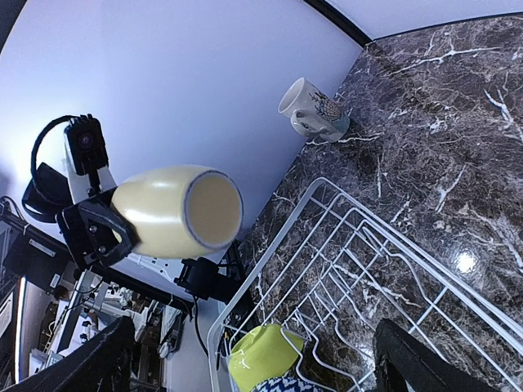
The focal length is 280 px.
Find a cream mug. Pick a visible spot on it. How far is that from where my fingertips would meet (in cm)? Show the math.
Where the fingertips would meet: pixel (254, 338), depth ~ 9.4 cm
Cream mug: pixel (315, 110), depth ~ 53.4 cm
Forward = object depth - fingertip depth = 53.4 - 9.4 = 44.0 cm
Right of the fingertips ~ 12.3 cm
Down from the fingertips ~ -22.4 cm
Straight-line distance = sqrt(forward**2 + right**2 + down**2) = sqrt(44.0**2 + 12.3**2 + (-22.4)**2) = 50.9 cm
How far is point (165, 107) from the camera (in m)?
0.680
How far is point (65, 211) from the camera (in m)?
0.221
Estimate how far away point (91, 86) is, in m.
0.618
